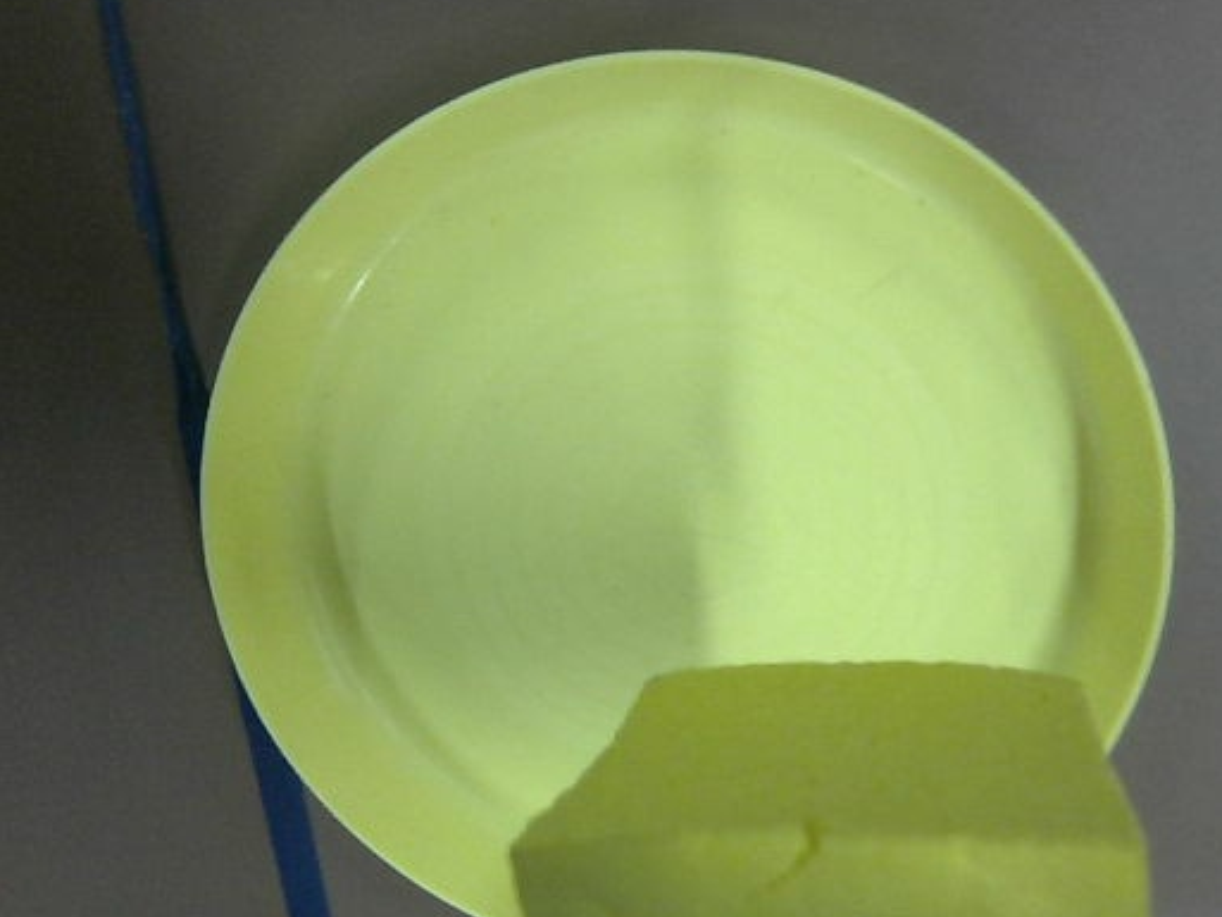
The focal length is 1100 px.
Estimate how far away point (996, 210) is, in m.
0.22
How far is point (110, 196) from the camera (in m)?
0.22
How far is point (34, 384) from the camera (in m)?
0.23
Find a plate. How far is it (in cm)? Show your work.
Pixel: (689, 475)
Endpoints: (217, 601), (1118, 312)
Apparent span = √((1118 - 217)² + (601 - 312)²) = 946 px
Actual span ≈ 19.7 cm
Depth = focal length · actual span / apparent span = 1100 · 19.7 / 946 = 22.9 cm
